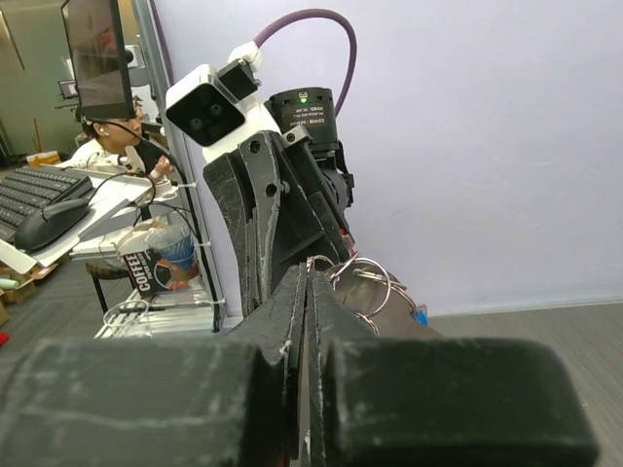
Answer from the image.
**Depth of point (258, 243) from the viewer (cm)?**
I'd estimate 20.7 centimetres.

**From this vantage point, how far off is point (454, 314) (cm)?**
About 81.5 centimetres from the camera.

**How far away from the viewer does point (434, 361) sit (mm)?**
Looks like 33 millimetres.

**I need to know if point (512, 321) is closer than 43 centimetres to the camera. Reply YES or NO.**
NO

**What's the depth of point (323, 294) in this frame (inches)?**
It's 4.5 inches away.

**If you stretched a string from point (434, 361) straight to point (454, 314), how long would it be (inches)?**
My estimate is 33.5 inches.

